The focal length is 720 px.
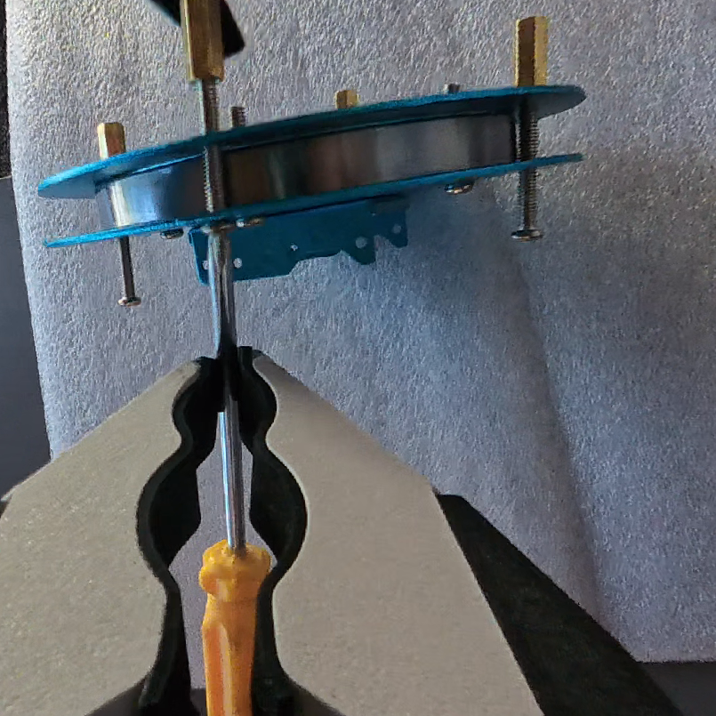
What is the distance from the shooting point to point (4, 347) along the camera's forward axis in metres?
0.272

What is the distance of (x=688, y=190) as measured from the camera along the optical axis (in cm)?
20.4

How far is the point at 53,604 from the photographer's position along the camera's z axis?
0.239 ft

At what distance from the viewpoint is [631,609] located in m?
0.194

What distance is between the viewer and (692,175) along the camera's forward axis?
204mm

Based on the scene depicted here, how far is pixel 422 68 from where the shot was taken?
230mm

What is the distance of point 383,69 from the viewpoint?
234 millimetres

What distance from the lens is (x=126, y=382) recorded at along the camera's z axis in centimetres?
24.6
